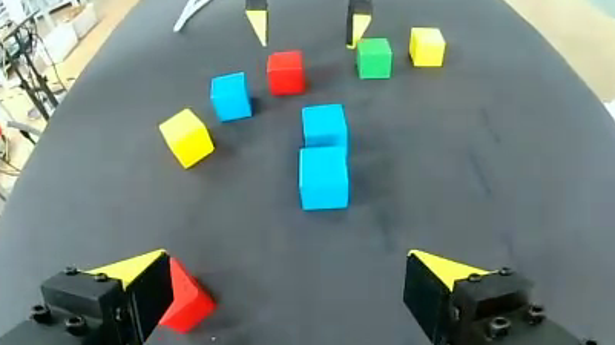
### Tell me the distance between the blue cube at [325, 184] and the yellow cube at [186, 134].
11.5 cm

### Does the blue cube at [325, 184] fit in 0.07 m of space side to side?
yes

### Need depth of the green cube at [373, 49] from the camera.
28.9 cm

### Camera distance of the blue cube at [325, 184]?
19.7 cm

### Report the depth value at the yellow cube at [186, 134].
23.8 cm

